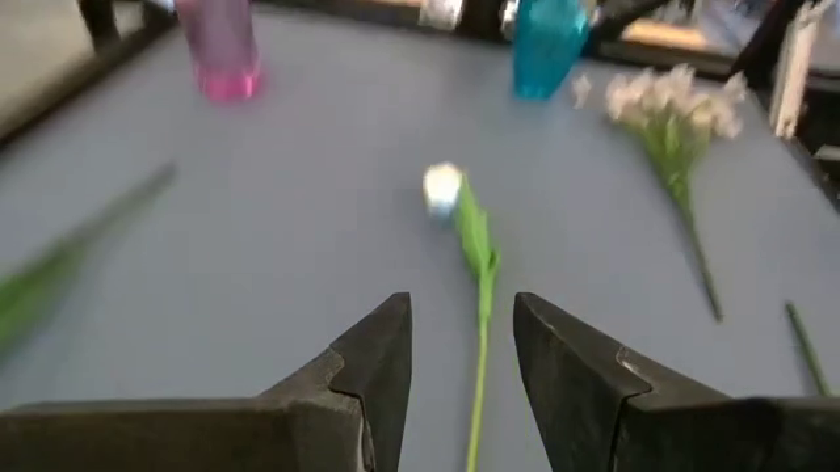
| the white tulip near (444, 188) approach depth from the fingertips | 22 centimetres |
